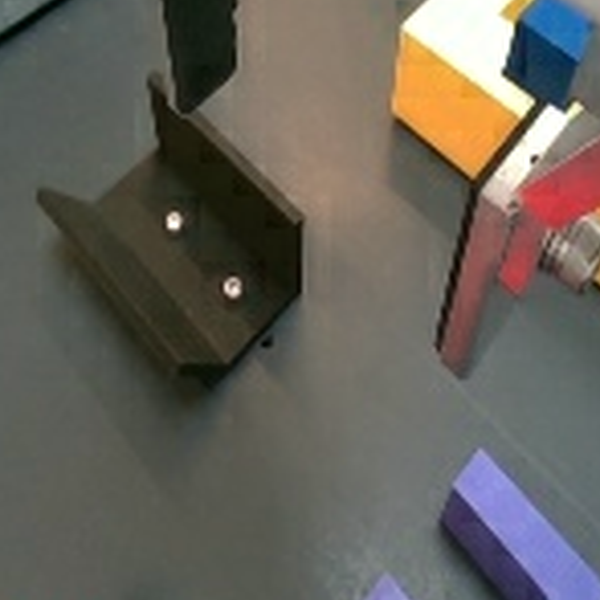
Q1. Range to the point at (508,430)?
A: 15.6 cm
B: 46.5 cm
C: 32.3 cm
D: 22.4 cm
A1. C

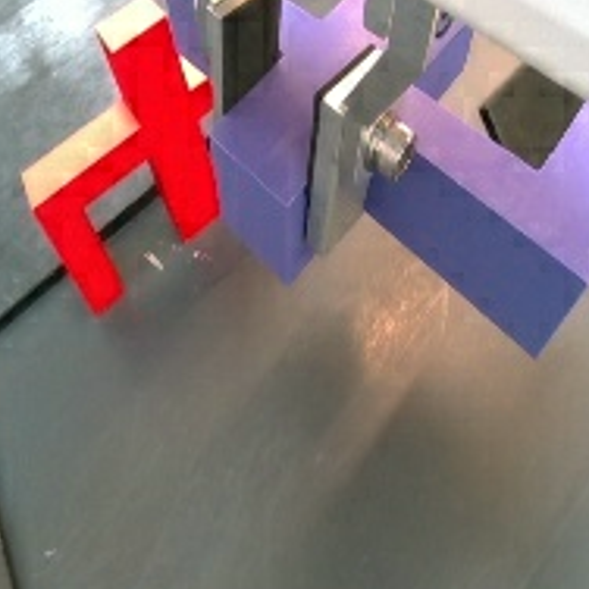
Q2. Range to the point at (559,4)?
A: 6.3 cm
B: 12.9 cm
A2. A

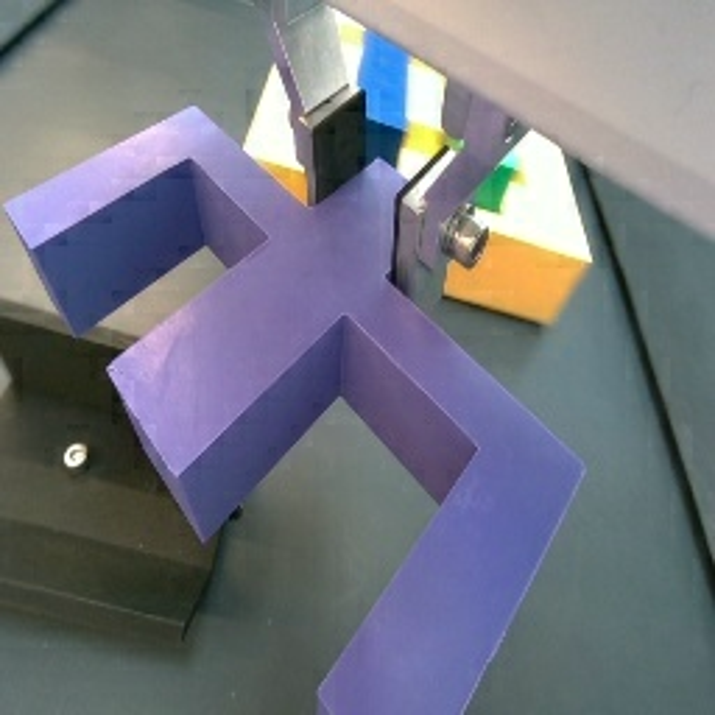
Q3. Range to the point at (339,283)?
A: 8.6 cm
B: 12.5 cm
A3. B

